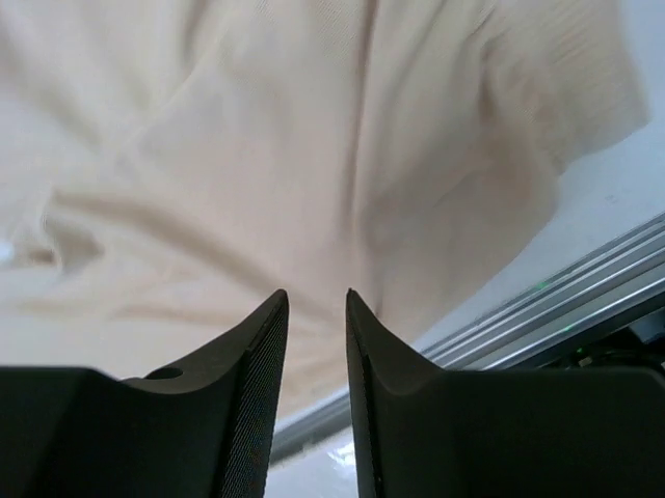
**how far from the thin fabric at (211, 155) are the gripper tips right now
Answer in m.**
Distance is 0.100 m.

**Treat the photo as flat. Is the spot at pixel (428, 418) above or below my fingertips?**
The spot at pixel (428, 418) appears below the fingertips in the photo.

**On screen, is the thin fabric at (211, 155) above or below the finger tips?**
In the shot, the thin fabric at (211, 155) is above the finger tips.

